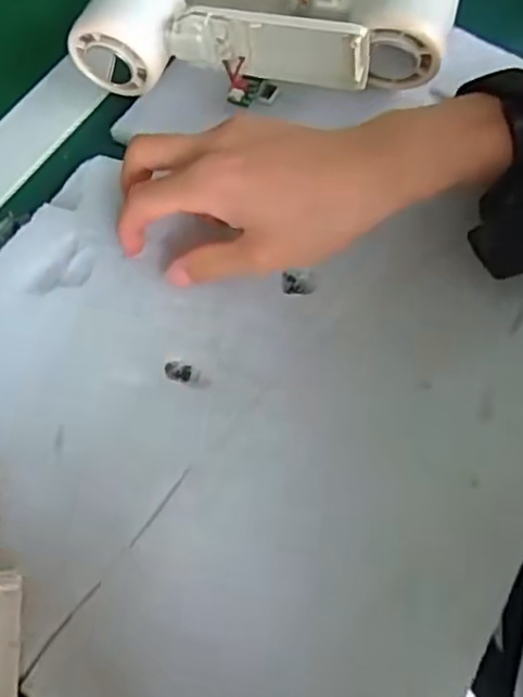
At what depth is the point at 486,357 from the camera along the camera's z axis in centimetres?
35.7

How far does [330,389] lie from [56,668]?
16.4 centimetres

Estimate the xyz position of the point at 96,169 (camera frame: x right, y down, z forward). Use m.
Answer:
(-0.091, -0.097, 0.378)

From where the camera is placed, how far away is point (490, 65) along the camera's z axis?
1.400ft

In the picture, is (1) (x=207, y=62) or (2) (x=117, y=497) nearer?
(2) (x=117, y=497)

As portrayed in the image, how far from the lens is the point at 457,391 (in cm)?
35.4

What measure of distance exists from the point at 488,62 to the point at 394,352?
199 millimetres

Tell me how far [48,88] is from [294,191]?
0.19 meters

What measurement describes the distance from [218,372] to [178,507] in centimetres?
6.4

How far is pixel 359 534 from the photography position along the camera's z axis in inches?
13.31

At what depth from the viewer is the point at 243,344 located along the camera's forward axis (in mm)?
361

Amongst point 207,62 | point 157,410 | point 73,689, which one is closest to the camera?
point 73,689

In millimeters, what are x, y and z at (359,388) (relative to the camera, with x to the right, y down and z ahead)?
(45, 17, 357)

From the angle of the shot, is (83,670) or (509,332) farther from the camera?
(509,332)

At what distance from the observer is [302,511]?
33.9 centimetres

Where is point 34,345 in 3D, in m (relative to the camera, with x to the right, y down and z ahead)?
(-0.112, -0.002, 0.350)

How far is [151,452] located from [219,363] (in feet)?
0.17

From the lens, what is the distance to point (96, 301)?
1.186 ft

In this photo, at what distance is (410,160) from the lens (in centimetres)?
32.1

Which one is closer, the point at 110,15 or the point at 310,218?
the point at 310,218

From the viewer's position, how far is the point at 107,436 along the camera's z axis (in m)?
0.34

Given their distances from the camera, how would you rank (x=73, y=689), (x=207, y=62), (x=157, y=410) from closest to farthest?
(x=73, y=689) < (x=157, y=410) < (x=207, y=62)

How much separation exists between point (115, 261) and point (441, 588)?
0.21m
